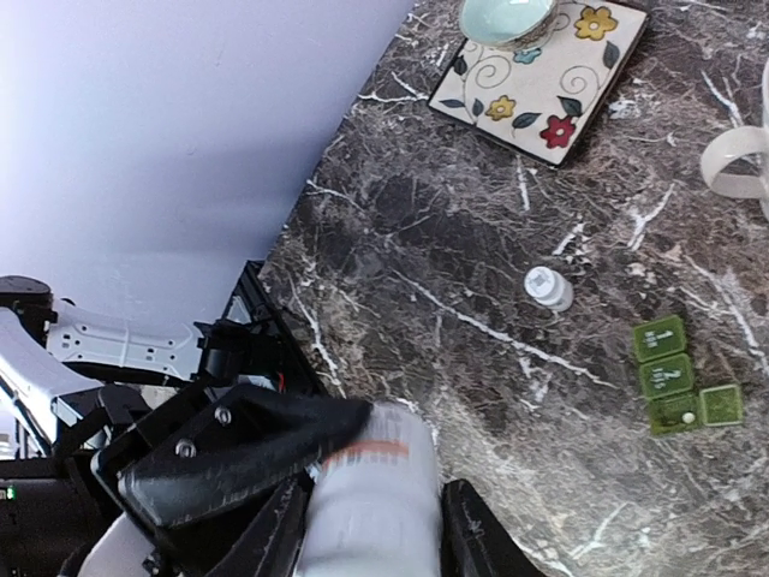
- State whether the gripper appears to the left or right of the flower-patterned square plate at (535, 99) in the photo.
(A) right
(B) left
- (B)
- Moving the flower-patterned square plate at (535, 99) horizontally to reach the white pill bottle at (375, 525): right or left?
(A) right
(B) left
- (B)
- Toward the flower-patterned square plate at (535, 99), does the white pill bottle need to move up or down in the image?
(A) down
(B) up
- (B)
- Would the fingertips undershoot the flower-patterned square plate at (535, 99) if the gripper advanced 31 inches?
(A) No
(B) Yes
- (A)
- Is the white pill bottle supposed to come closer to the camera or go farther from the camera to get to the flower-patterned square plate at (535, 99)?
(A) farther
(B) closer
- (A)
